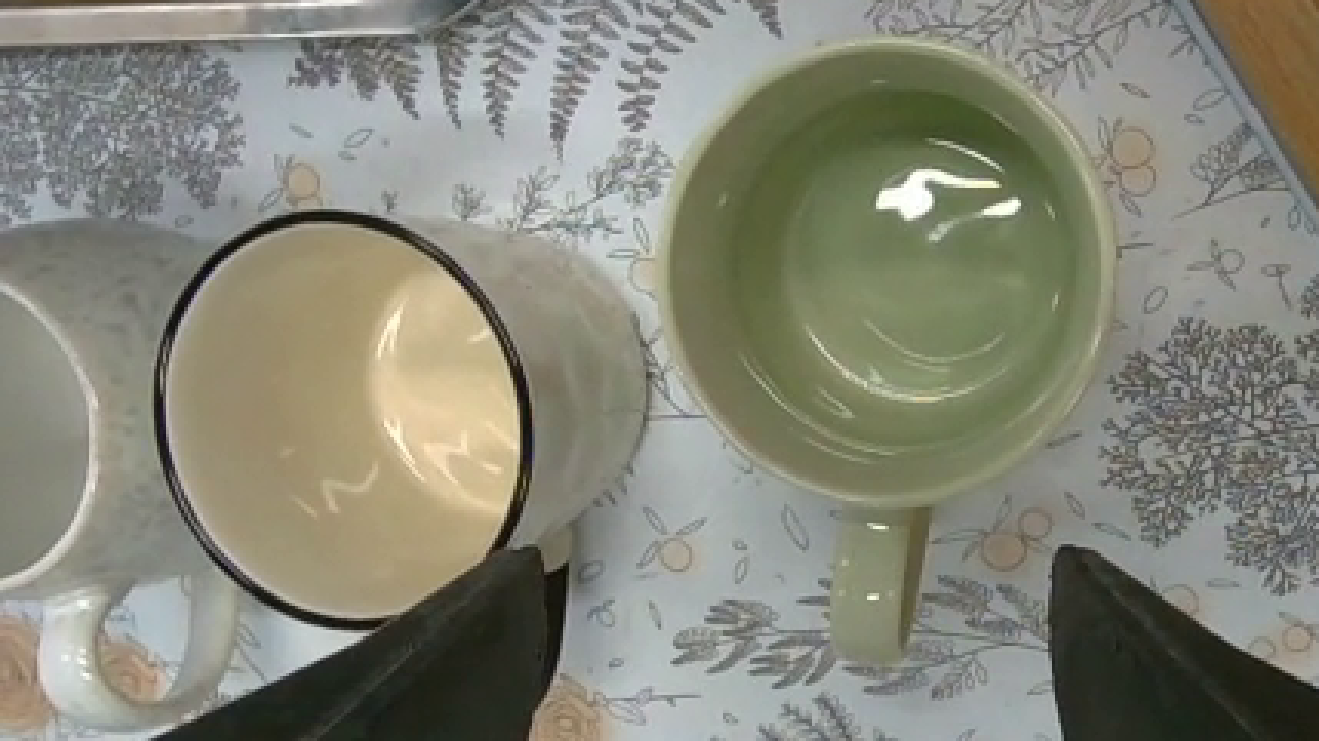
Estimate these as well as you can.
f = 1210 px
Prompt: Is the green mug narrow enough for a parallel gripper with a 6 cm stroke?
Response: No.

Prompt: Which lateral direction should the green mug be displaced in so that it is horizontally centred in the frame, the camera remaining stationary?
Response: left

